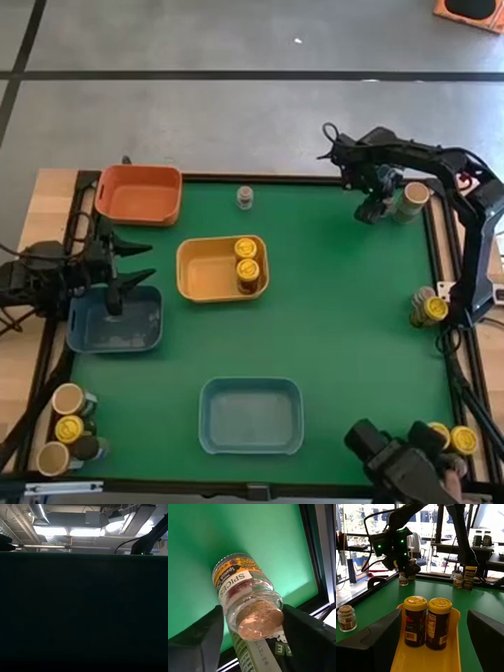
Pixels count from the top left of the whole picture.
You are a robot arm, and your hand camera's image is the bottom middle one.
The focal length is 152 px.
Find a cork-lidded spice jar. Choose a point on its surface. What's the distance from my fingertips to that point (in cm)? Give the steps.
Where the fingertips would meet: at (250, 613), depth ≈ 10.9 cm
Cork-lidded spice jar: at (243, 595), depth ≈ 9.7 cm
Ahead = object depth - fingertip depth = 9.7 - 10.9 = -1.2 cm
Right of the fingertips ≈ -0.5 cm
Down from the fingertips ≈ -1.4 cm
Distance = sqrt(ahead^2 + right^2 + down^2) = sqrt((-1.2)^2 + (-0.5)^2 + (-1.4)^2) = 1.9 cm
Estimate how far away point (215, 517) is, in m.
0.108
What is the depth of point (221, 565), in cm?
12.4
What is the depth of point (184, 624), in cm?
16.5
